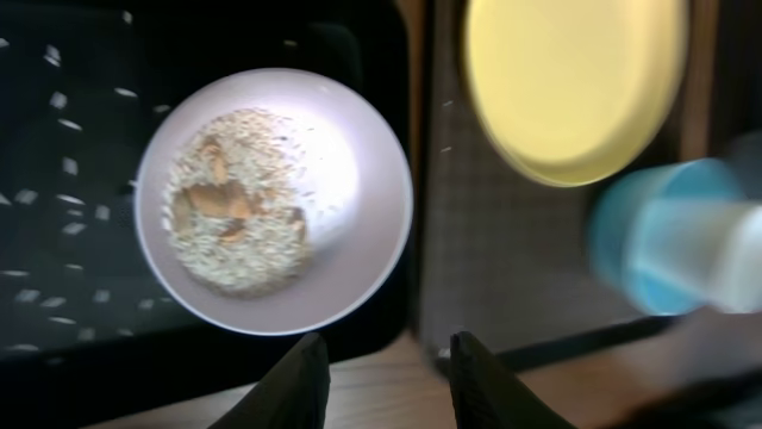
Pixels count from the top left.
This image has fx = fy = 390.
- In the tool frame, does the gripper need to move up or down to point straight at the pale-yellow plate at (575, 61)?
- Move up.
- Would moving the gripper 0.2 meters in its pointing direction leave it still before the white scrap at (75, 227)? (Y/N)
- N
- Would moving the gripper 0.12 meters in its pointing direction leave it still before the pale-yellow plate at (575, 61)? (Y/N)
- Y
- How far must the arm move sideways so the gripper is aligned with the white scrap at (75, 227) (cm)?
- 14.5 centimeters to the left, more or less.
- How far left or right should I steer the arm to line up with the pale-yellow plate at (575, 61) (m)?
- My estimate is 0.136 meters to the right.
